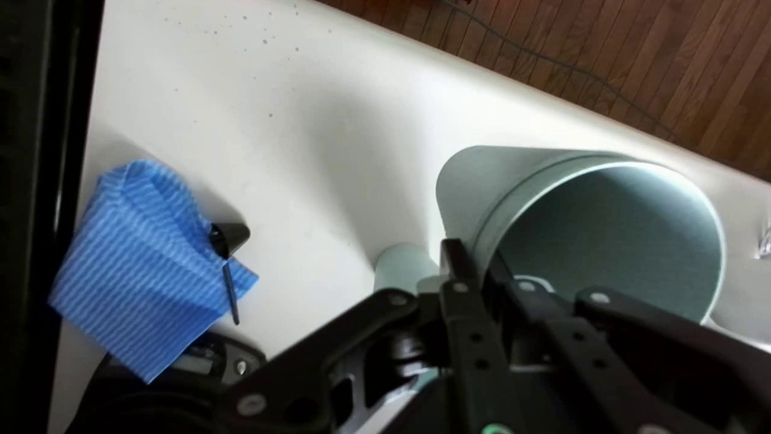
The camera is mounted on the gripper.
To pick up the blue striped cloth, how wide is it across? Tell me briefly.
In reality, the blue striped cloth is 157 mm wide.
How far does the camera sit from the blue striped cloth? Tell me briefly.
In camera coordinates, the blue striped cloth has a depth of 399 mm.
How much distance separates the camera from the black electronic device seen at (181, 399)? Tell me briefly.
The distance between the lens and the black electronic device seen at (181, 399) is 405 mm.
